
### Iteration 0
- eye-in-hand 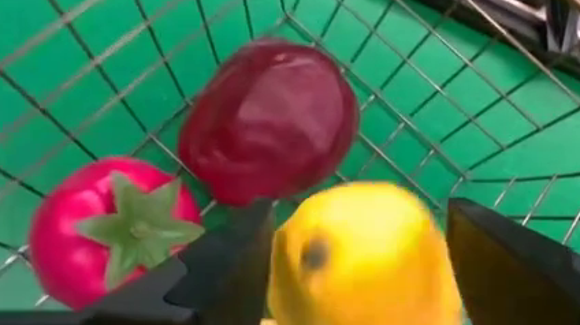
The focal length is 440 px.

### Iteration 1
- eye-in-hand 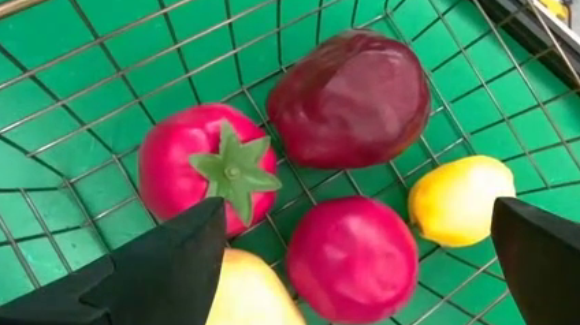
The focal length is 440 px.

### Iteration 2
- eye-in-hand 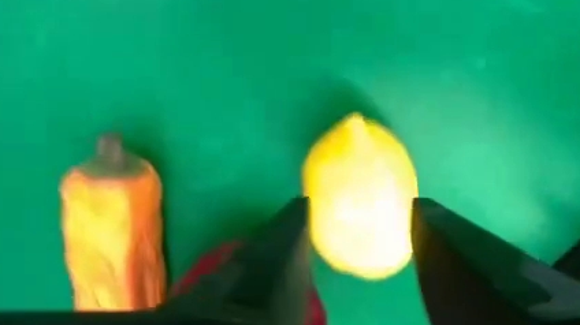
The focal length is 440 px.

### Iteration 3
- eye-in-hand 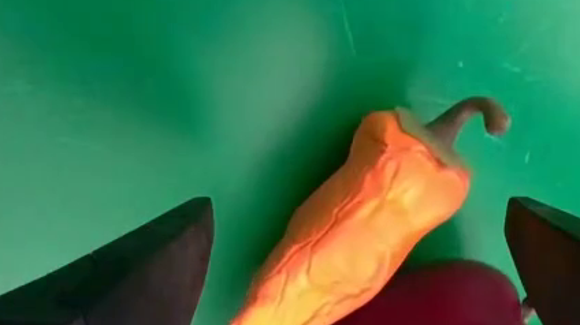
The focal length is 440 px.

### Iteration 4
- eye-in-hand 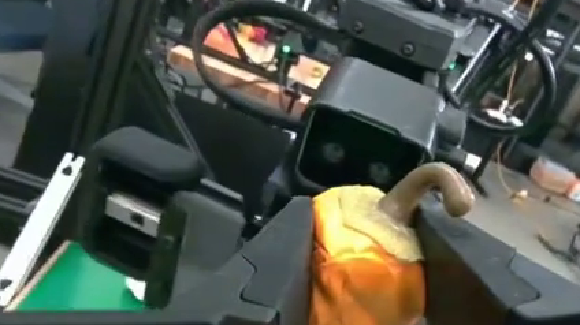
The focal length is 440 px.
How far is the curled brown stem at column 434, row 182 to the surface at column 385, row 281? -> 0.023 meters.
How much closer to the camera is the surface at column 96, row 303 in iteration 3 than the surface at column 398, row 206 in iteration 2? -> 0.101 meters.
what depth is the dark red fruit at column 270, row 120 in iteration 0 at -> 0.194 meters.
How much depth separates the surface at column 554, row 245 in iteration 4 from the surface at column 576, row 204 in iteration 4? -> 1.341 meters.
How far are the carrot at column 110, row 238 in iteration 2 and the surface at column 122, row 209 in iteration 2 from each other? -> 0.013 meters.
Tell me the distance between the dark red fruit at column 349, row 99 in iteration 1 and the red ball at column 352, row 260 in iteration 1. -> 0.080 meters.
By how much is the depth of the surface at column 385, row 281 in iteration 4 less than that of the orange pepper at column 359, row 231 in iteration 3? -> 0.036 meters.
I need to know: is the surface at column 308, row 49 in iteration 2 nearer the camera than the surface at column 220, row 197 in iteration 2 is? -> Yes.
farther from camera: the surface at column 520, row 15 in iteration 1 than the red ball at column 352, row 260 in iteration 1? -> Yes.
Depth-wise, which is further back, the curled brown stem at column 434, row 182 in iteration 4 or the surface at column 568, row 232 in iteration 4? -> The surface at column 568, row 232 in iteration 4.
